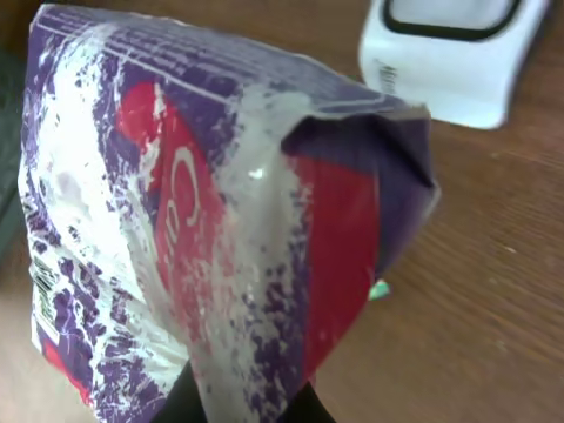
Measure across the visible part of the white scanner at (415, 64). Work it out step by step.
Real size ~ 8.9 cm
Edge pixels: (358, 64), (522, 64)
Size in the image = 522 - 358 = 164 px
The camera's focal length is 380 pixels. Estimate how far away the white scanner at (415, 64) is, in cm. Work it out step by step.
Depth = focal length * real size / size in the image = 380 * 8.9 / 164 = 20.6 cm
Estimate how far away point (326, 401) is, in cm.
26.6
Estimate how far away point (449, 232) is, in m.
0.24
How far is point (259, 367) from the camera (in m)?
0.07
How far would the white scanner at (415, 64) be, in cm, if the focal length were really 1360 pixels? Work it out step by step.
Depth = focal length * real size / size in the image = 1360 * 8.9 / 164 = 73.8 cm
